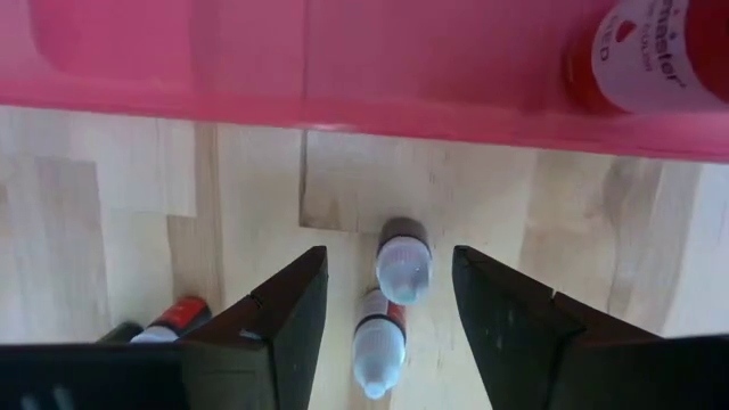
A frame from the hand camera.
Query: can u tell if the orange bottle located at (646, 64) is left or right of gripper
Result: right
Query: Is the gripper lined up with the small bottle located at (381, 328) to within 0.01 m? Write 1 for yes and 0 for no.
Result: 0
